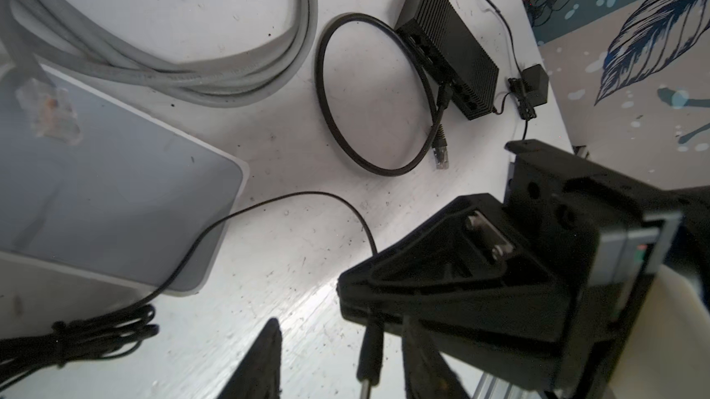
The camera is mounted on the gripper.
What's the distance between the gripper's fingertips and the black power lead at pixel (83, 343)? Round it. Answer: 5 in.
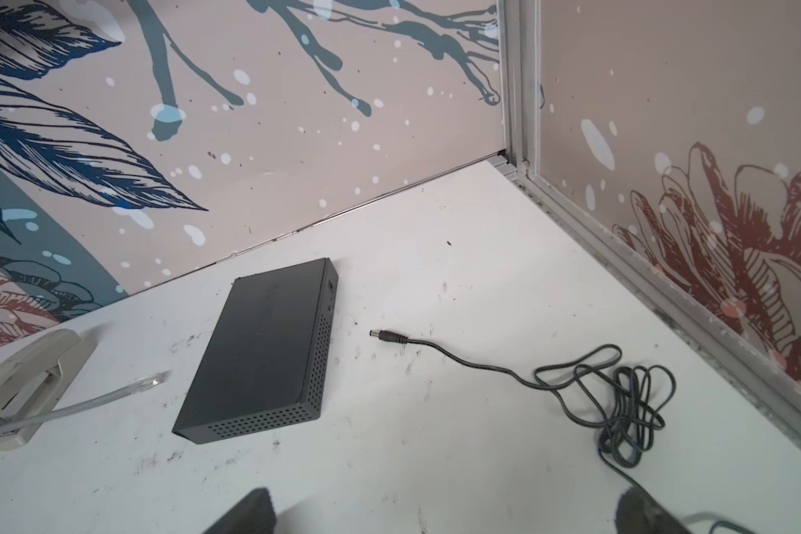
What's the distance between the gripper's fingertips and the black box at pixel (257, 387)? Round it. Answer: 9 in.
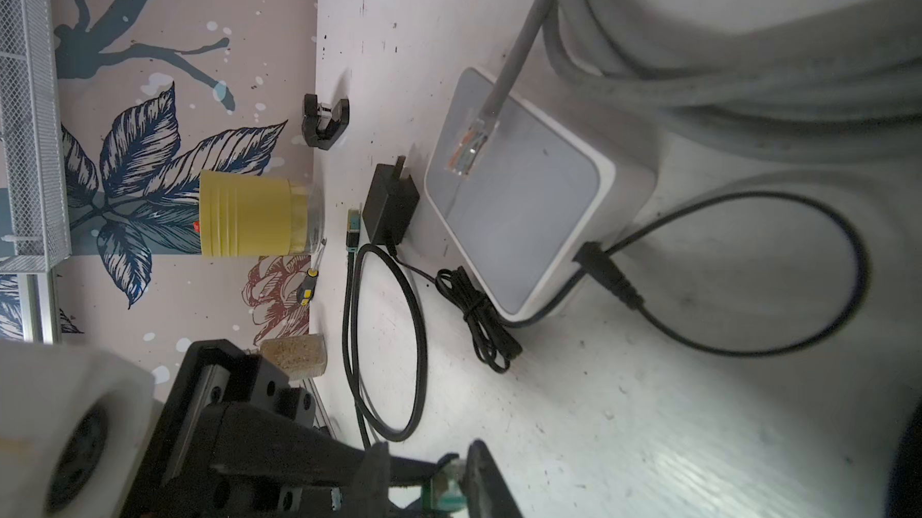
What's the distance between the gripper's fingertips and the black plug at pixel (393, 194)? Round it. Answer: 7 in.
